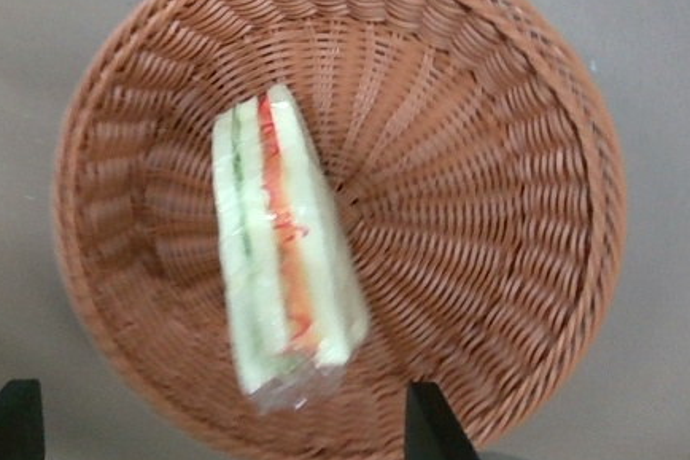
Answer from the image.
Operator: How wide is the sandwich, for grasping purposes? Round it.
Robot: I'd put it at 6 cm.
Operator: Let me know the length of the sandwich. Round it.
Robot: It's 15 cm long.
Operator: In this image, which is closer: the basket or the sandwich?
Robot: The sandwich is in front.
